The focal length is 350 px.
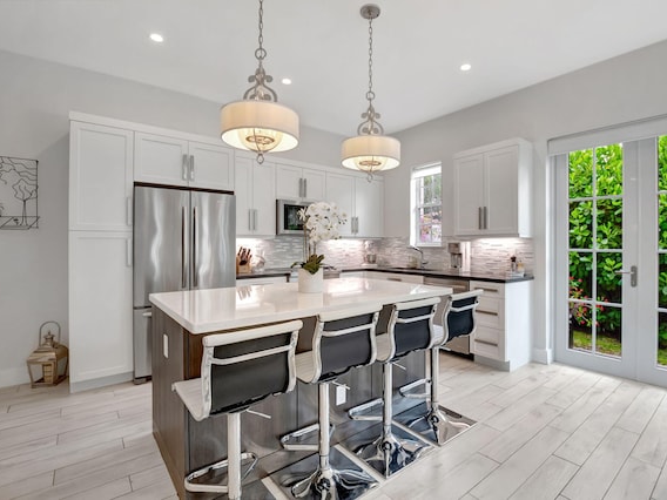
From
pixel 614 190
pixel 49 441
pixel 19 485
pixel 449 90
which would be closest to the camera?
pixel 19 485

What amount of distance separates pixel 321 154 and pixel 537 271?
3451mm

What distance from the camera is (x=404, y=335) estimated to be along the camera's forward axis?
83.7 inches

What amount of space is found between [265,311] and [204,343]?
515 millimetres

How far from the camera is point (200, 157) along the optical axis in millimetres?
3880

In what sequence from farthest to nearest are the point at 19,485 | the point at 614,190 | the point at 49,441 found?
the point at 614,190, the point at 49,441, the point at 19,485

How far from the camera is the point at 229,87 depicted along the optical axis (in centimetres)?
411

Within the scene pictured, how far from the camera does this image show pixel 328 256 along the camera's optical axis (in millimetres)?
5611

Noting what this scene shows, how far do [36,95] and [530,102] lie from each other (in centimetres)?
518

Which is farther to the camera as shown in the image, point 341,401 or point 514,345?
point 514,345

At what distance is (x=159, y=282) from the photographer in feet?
11.6

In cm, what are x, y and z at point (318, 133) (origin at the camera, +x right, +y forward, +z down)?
(-22, 548, -182)

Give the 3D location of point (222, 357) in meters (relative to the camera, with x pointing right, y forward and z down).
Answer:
(-0.45, 1.45, 0.44)

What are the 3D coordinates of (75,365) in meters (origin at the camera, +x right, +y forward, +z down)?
(-2.31, 3.27, 1.04)

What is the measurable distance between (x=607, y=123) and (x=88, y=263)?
5130mm

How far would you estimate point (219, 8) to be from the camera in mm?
2732

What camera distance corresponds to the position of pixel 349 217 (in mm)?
5471

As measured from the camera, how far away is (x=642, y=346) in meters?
3.25

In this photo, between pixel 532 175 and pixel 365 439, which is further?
pixel 532 175

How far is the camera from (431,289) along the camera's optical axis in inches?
106

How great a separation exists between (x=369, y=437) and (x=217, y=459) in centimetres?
100

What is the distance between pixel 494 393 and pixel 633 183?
2.46 meters

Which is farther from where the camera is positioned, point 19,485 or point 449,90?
point 449,90
